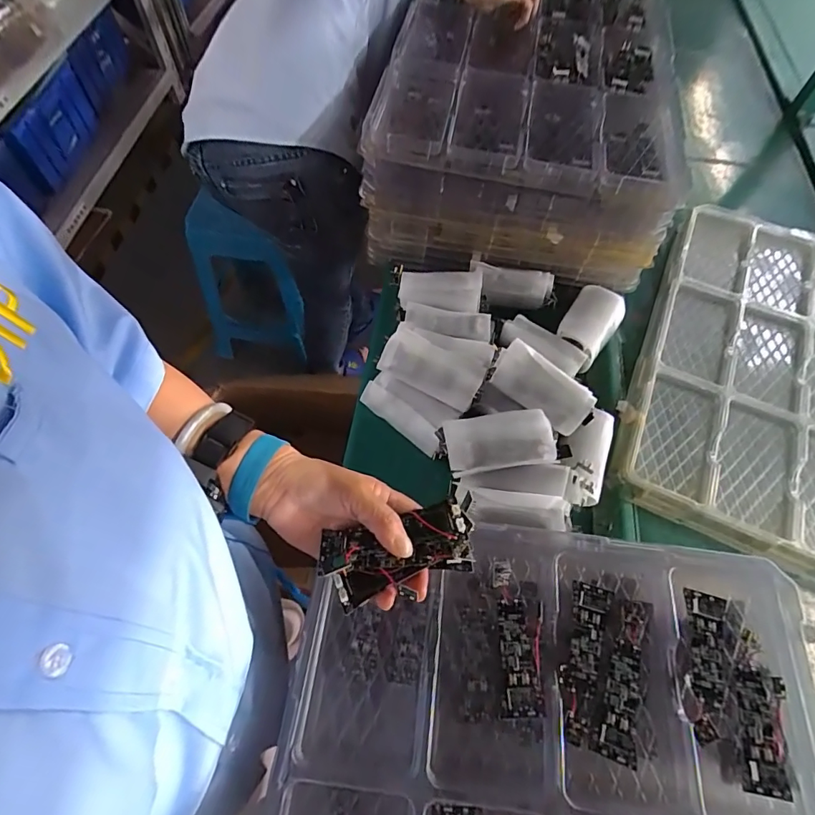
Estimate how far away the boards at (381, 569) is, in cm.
35.0
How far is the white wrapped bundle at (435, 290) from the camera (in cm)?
65.5
